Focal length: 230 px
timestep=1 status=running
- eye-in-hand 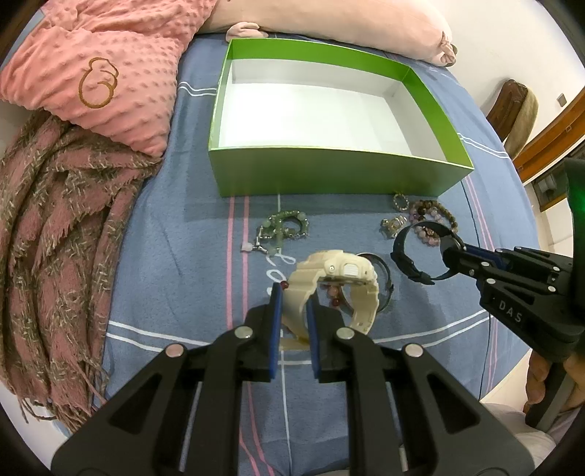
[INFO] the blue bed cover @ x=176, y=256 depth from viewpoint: 18.7 centimeters
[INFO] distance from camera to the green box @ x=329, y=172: 19.1 centimeters
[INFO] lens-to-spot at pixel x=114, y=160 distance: 16.5 centimeters
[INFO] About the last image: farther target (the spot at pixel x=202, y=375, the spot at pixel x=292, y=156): The spot at pixel x=292, y=156
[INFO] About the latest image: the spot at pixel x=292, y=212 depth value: 20.9 centimeters
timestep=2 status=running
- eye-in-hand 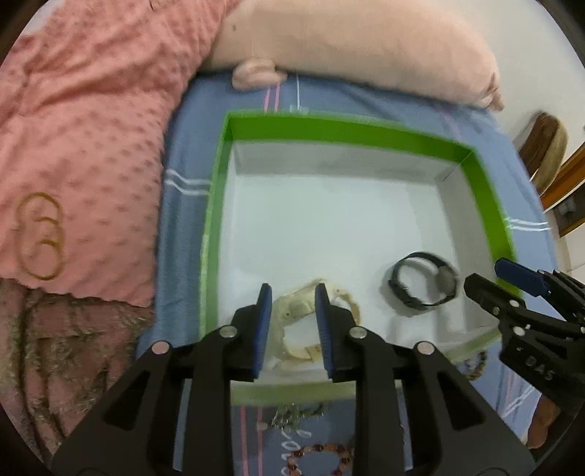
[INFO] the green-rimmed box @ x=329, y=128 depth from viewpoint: 18.5 centimeters
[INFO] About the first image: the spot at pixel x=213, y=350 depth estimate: 6.7 centimeters
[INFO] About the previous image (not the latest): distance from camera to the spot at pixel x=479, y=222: 26.2 centimeters
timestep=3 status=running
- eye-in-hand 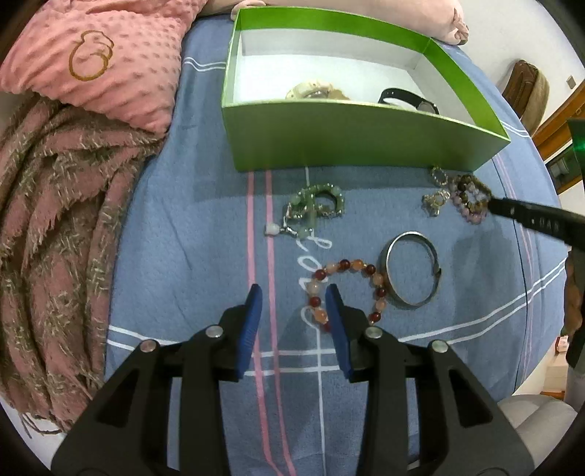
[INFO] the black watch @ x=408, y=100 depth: 20.8 centimeters
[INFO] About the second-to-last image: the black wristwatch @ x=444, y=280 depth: 18.6 centimeters
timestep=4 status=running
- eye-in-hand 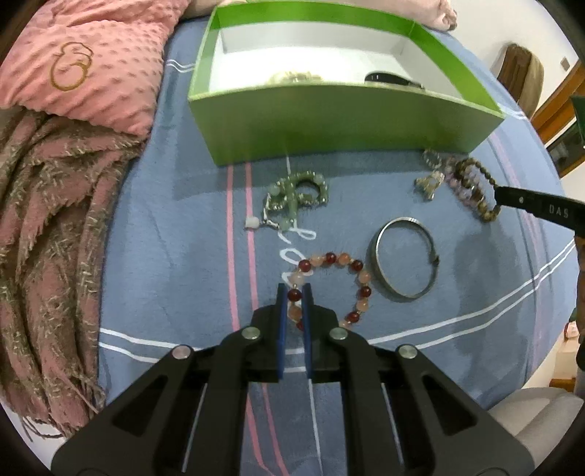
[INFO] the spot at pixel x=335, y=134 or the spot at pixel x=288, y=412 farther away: The spot at pixel x=335, y=134
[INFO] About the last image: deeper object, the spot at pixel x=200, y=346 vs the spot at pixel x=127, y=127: The spot at pixel x=127, y=127
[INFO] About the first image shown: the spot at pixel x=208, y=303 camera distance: 17.9 centimeters
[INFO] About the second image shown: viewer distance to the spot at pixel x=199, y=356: 6.3 centimeters
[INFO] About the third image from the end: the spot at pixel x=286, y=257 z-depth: 19.9 centimeters
